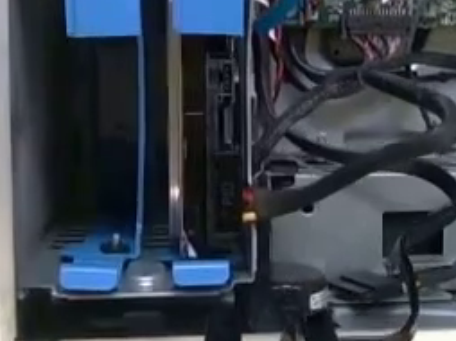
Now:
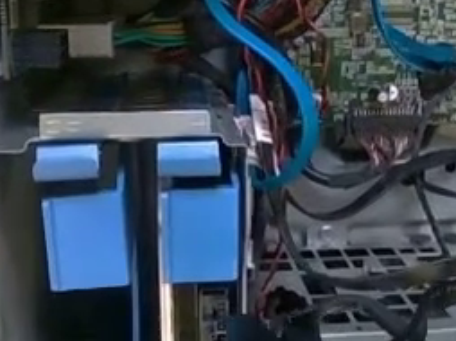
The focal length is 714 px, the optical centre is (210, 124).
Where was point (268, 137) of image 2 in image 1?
out of view
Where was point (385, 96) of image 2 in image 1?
out of view
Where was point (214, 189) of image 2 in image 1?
out of view
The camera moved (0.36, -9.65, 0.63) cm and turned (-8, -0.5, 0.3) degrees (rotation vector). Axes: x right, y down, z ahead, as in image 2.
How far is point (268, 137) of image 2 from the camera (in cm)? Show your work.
Same point in image 1: out of view, so can't triangulate
Depth by eye ≈ 25.4 cm
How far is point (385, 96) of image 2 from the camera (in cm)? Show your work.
Same point in image 1: out of view, so can't triangulate
Depth by eye ≈ 32.1 cm
